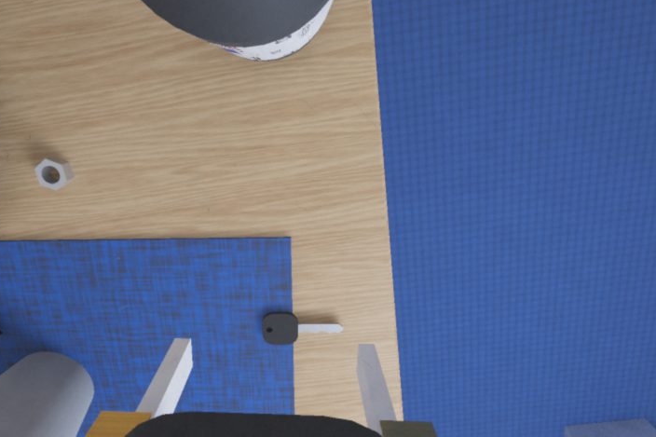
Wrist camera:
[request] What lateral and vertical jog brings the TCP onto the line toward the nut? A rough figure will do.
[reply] 13 cm to the left / 6 cm up.
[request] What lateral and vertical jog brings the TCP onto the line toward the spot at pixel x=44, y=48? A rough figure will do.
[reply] 13 cm to the left / 13 cm up.
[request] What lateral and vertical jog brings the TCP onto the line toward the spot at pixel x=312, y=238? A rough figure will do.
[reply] 2 cm to the right / 3 cm up.
